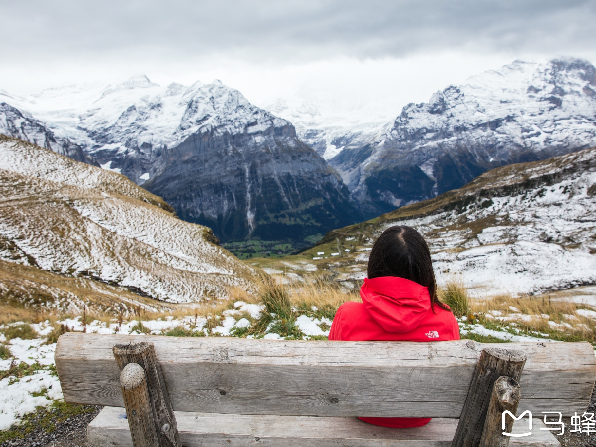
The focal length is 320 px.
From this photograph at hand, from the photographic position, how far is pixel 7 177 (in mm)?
30565

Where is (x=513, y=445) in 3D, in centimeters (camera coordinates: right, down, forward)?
(191, 197, 286)

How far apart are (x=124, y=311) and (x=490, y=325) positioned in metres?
16.6

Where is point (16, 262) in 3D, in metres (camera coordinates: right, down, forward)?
(-18.77, 2.59, 21.11)

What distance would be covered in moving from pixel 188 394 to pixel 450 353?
211cm

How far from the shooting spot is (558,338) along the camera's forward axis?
7.76 m

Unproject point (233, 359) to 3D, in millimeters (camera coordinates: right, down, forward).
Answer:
(-504, 1067, 2504)

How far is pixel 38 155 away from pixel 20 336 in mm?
42343

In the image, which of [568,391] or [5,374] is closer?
[568,391]

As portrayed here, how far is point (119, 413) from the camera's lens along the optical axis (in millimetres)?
3152

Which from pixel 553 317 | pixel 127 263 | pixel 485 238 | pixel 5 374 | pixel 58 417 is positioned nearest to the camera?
pixel 58 417

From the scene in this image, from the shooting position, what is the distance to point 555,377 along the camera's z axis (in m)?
2.52

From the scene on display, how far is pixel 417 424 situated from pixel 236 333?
554 cm

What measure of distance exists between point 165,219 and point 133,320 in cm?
2832

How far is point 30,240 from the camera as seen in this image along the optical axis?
23.6 meters

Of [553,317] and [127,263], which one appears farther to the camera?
[127,263]

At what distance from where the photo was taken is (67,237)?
2608cm

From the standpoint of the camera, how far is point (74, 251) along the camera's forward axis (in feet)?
81.2

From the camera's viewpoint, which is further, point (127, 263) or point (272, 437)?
point (127, 263)

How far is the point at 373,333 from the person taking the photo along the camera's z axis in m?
3.05

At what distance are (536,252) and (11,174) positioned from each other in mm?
52694

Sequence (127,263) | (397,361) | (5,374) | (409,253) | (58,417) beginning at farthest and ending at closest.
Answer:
(127,263), (5,374), (58,417), (409,253), (397,361)

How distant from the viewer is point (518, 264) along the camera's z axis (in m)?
32.2
